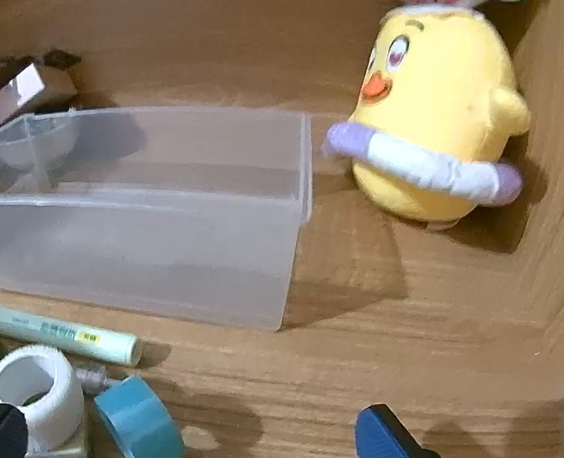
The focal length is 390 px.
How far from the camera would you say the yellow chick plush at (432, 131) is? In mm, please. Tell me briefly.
It's roughly 244mm from the lens.
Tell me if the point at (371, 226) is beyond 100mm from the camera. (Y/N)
Y
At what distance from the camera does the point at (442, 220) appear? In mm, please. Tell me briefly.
It's 290mm away.
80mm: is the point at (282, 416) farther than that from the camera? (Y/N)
Y
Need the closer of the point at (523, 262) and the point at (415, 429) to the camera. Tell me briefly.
That would be the point at (415, 429).
